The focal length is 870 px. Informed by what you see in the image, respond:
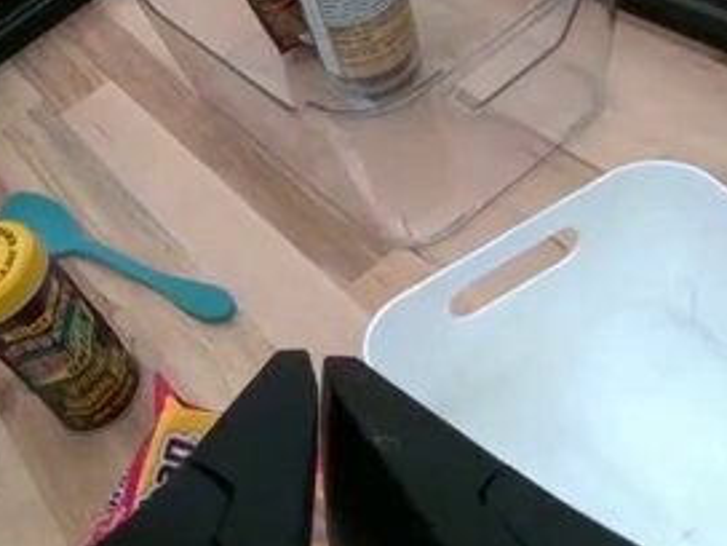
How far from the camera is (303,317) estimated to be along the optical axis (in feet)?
1.414

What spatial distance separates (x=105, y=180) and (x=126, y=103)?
0.071 m

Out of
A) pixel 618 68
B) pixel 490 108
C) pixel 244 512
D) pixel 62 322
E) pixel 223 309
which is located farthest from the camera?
pixel 618 68

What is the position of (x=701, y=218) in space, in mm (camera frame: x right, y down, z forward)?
(121, -20, 335)

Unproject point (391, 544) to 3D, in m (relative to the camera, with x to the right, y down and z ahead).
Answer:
(0.002, 0.022, 0.073)

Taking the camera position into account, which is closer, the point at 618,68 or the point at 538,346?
the point at 538,346

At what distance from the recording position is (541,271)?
365 millimetres

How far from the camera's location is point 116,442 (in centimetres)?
41.1

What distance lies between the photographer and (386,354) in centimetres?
31.9

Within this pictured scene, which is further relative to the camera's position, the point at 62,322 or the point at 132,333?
the point at 132,333

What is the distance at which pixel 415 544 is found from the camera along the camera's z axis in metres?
0.067

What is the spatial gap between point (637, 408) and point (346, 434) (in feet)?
0.993

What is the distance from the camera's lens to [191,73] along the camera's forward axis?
1.812 feet

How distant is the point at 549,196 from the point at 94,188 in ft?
0.888

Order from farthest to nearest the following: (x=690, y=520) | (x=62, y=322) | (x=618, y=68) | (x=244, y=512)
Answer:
(x=618, y=68), (x=62, y=322), (x=690, y=520), (x=244, y=512)

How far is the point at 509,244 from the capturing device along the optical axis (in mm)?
332

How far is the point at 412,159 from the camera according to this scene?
38.8cm

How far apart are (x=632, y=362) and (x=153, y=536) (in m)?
0.340

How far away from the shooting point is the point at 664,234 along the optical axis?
1.152 feet

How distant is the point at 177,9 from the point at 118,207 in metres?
0.191

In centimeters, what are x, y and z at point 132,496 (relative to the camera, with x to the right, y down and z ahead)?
(-8.7, 8.4, 31.9)

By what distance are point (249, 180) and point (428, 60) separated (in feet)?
0.423

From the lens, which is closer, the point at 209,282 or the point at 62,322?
the point at 62,322
